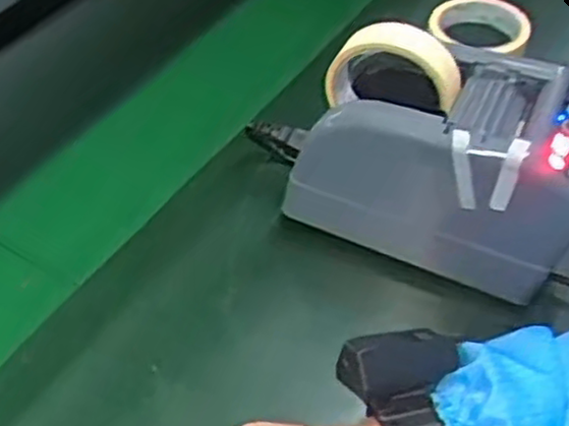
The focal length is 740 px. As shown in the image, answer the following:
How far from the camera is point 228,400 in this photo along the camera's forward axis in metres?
0.52

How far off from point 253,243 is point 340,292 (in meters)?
0.08

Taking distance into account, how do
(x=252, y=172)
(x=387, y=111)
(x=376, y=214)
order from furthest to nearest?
(x=252, y=172) → (x=376, y=214) → (x=387, y=111)

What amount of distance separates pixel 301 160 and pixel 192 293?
0.13 m

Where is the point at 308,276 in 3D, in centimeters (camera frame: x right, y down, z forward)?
(1.9, 4.9, 57.6)

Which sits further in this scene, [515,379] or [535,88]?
[535,88]

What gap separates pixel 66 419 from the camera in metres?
0.50

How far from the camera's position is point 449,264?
0.54 m

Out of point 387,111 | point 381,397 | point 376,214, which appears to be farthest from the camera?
point 376,214

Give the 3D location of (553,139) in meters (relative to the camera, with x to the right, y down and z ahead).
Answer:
(0.169, -0.046, 0.470)

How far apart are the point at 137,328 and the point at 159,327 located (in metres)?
0.01

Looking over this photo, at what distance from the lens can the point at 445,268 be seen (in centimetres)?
54.5

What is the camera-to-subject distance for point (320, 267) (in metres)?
0.58

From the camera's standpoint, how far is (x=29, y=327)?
22.89 inches

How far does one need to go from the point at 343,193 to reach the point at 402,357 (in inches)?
5.99

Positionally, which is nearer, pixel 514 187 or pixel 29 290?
pixel 514 187

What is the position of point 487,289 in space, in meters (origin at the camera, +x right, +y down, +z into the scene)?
(0.147, 0.055, 0.542)

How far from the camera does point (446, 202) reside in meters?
0.52

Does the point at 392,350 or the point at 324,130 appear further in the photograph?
the point at 324,130

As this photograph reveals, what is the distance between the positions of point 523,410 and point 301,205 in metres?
0.23

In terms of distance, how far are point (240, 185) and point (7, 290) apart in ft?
0.67

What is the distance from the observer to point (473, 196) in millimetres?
481

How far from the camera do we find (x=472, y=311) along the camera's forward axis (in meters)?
0.56
